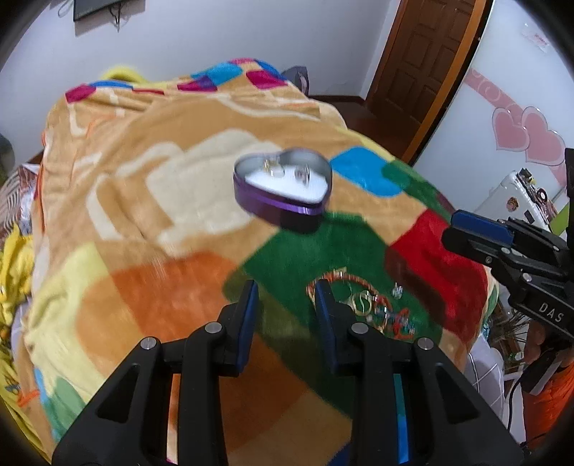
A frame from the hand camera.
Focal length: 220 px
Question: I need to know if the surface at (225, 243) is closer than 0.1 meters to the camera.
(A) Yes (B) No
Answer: (B) No

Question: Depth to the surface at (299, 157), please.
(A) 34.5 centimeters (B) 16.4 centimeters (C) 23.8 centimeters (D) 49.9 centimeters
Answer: (C) 23.8 centimeters

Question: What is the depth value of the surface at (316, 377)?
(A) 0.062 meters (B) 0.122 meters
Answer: (B) 0.122 meters

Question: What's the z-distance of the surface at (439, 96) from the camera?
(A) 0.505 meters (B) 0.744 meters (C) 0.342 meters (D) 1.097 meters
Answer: (B) 0.744 meters

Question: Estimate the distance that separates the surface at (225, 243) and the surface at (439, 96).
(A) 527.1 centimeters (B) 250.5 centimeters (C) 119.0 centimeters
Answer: (C) 119.0 centimeters

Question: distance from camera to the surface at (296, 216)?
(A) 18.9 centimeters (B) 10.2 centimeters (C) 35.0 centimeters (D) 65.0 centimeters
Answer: (A) 18.9 centimeters

